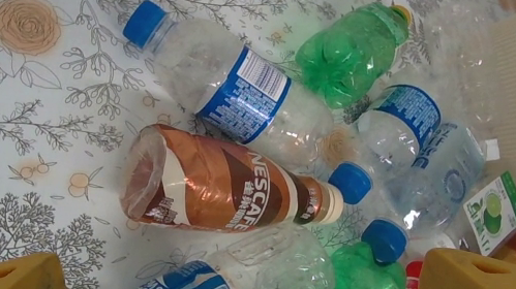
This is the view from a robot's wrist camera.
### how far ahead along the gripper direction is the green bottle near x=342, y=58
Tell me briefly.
Approx. 22.2 cm.

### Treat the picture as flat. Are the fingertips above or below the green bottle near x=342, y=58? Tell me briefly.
In the picture, the fingertips are below the green bottle near x=342, y=58.

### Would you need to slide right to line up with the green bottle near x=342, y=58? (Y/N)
Y

